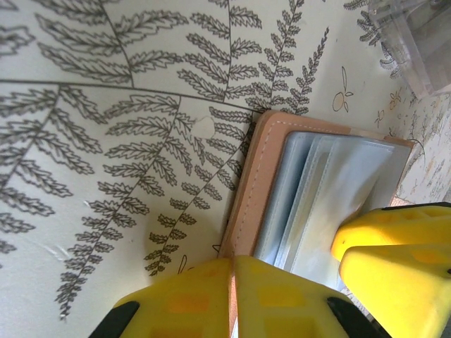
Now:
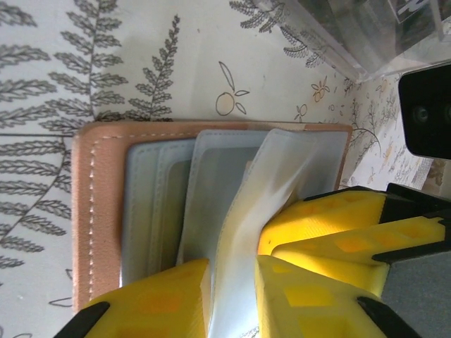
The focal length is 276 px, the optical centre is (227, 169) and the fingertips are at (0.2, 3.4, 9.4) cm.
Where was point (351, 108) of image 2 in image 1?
[412, 119]
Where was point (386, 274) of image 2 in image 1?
out of view
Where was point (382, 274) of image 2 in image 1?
out of view
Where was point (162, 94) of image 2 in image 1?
[307, 87]
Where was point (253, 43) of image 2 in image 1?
[363, 53]
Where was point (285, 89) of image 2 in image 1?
[374, 94]
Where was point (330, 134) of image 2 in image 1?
[399, 147]
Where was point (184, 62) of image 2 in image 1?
[324, 64]
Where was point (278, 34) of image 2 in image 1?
[379, 48]
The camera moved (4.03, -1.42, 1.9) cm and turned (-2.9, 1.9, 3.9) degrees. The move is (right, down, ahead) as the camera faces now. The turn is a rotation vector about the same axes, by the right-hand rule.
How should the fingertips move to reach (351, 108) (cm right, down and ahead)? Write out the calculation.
In image 1: (412, 119)
Lens distortion: small
Corrected for the turn = (412, 119) rotated by (2.9, -1.9, -3.9) degrees = (397, 94)
Parallax in x = 397 − 351 = 46 px
Pixels from centre = 397 − 227 = 170 px
Depth = (focal length × move right − pixels from centre × move ahead) / parallax = (276 × 4.03 − 170 × 1.9) / 46 = (1112.28 − 323) / 46 = 789.28 / 46 = 17.2 cm
Right of the camera = (x − centre x) × depth / focal length = (351 − 227) × 17.2 / 276 = 7.7 cm
Down from the camera = (y − centre y) × depth / focal length = (108 − 169) × 17.2 / 276 = -3.8 cm
Offset = (right, down, depth) − fingertips = (7.7, -3.8, 17.2) − (0.2, 3.4, 9.4) = (7.5, -7.2, 7.8) cm
Is that point where the fingertips would close? no
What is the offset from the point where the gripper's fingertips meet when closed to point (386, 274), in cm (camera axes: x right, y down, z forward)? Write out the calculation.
In image 1: out of view, so can't triangulate
Estimated depth ≈ 8.3 cm
Right of the camera = (x − centre x) × depth / focal length = (386 − 227) × 8.3 / 276 = 4.8 cm
Down from the camera = (y − centre y) × depth / focal length = (274 − 169) × 8.3 / 276 = 3.2 cm
Offset = (right, down, depth) − fingertips = (4.8, 3.2, 8.3) − (0.2, 3.4, 9.4) = (4.6, -0.2, -1.1) cm
Is that point where the fingertips would close? maybe
